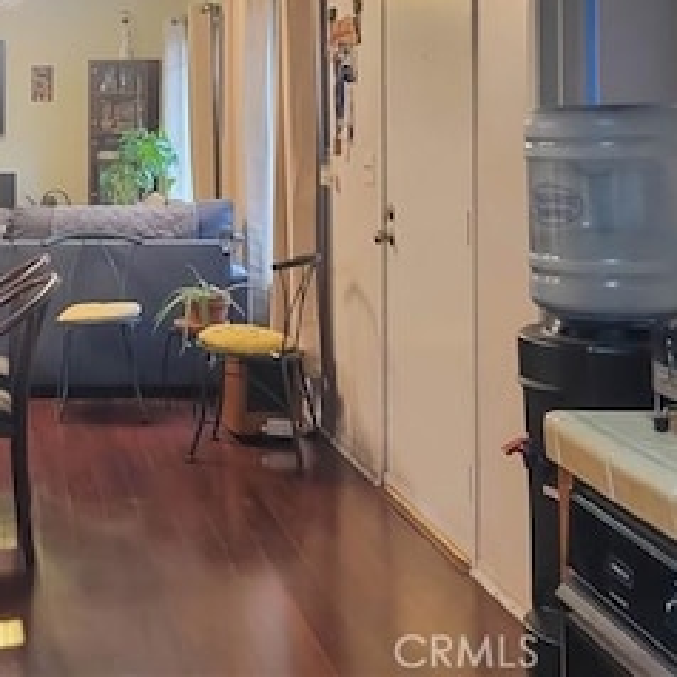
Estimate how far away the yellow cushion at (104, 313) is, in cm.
562.9
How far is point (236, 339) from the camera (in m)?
5.04
